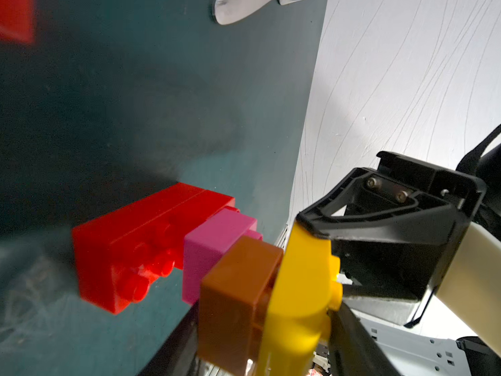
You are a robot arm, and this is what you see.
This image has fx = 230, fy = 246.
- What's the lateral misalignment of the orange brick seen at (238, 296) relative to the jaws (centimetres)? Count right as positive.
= -1.0
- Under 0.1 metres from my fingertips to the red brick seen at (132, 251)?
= Yes.
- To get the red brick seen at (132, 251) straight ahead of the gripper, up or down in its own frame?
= up
